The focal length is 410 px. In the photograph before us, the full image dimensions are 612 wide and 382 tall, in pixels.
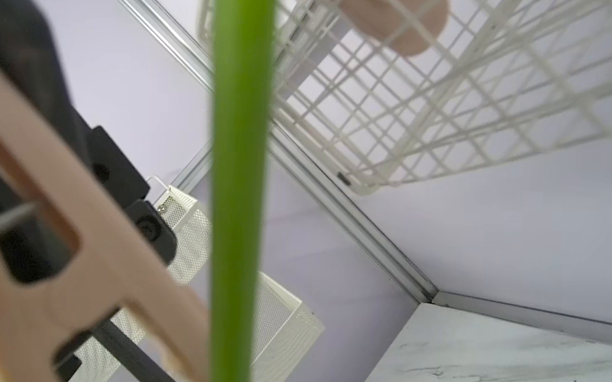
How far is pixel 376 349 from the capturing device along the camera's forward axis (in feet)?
2.225

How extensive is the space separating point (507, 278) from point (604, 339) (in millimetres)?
104

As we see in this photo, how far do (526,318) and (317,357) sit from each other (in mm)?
288

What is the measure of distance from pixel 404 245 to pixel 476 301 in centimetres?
11.8

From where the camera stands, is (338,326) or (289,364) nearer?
(289,364)

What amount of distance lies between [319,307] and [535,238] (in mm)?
329

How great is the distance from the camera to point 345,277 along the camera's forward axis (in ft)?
2.282

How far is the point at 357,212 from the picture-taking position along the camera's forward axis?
68.7 cm

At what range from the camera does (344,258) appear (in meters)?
0.699

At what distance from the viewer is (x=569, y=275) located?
17.91 inches

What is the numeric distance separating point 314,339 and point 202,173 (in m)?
0.274

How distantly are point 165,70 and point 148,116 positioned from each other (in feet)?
0.240

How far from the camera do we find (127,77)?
601mm

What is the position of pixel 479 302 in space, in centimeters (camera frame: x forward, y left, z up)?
(60.9, -22.5, -14.2)

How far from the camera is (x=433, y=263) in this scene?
64.4 cm

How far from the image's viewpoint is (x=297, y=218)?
67.8 cm

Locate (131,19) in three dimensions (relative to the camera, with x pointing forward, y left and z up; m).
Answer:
(0.611, 0.270, 0.247)

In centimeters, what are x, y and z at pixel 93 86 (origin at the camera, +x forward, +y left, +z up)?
(58.2, 32.1, 14.8)

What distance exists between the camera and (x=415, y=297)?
0.708 metres
